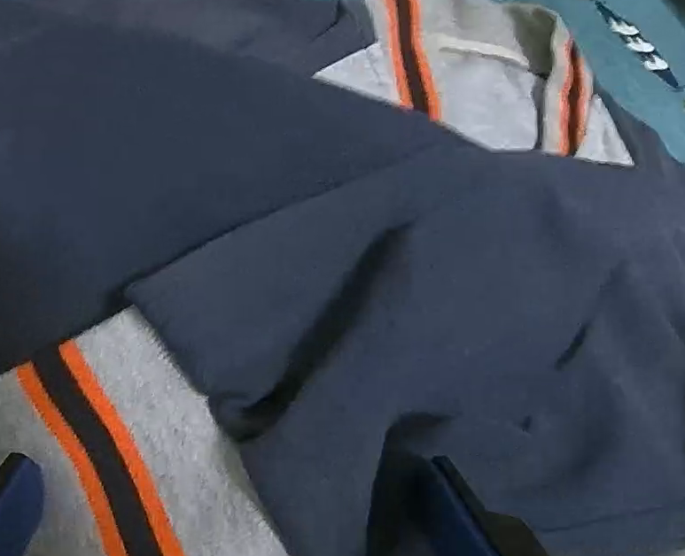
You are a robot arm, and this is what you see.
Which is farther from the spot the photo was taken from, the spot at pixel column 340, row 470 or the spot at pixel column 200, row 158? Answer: the spot at pixel column 200, row 158
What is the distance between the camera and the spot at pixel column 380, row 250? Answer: 14.8 centimeters
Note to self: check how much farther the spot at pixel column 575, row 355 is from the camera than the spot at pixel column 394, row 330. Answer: 3.5 centimeters
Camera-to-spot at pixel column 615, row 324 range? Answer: 18.7 centimeters
